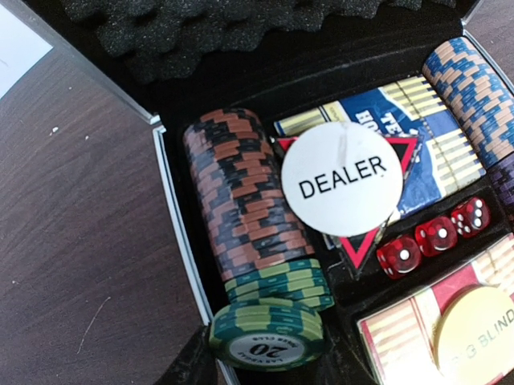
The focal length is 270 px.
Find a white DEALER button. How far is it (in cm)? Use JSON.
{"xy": [341, 170], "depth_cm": 10.0}
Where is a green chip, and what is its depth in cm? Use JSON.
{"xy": [303, 264], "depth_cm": 9.5}
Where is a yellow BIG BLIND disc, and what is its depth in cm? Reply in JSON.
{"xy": [475, 328], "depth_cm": 8.2}
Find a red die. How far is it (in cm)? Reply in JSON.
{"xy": [436, 236], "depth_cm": 10.5}
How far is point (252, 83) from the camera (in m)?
0.12
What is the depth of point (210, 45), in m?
0.11
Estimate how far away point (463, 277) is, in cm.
9.3
